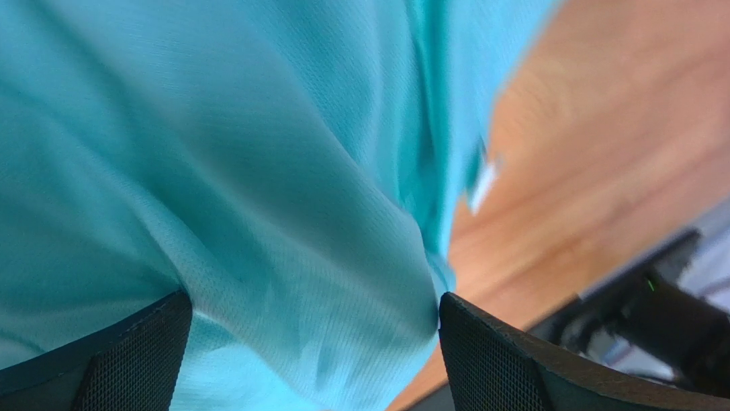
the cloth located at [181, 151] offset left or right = left 3.7 cm
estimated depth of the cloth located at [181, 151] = 12.4 cm
